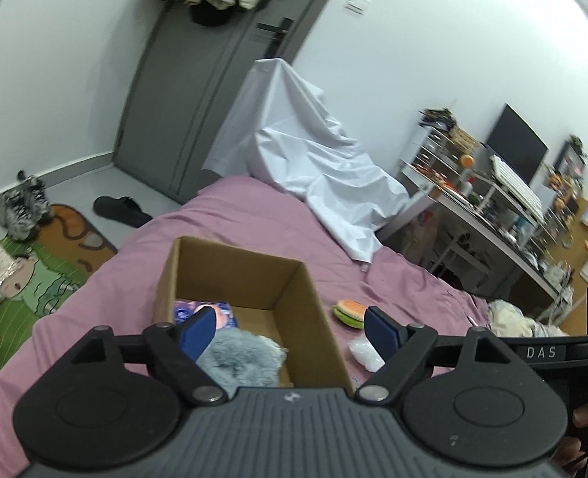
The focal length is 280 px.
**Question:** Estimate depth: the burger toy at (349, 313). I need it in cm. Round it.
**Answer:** 41cm from the camera.

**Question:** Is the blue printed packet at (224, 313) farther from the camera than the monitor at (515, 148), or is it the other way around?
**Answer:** I think the monitor.

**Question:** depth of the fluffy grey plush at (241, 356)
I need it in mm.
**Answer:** Estimated at 230mm.

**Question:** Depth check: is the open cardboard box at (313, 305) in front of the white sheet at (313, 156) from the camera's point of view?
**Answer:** yes

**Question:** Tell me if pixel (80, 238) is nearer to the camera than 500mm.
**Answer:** no

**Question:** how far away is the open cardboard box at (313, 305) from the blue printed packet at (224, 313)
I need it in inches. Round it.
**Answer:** Estimated: 4in.

